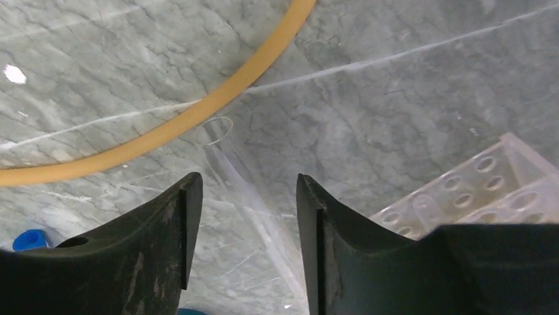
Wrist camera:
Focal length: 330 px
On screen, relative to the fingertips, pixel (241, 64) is higher.
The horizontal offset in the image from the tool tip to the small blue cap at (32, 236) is 0.11 metres to the left.
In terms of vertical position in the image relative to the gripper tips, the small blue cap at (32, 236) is further down.
